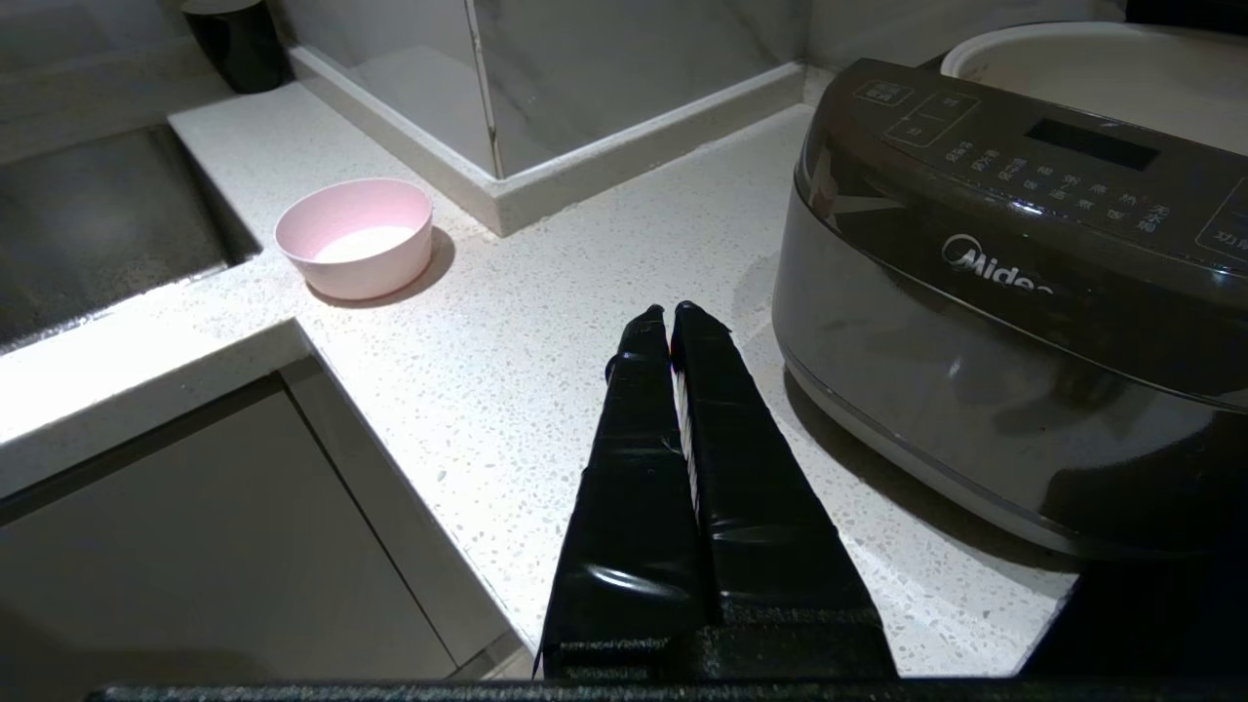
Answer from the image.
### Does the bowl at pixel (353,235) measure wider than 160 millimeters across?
no

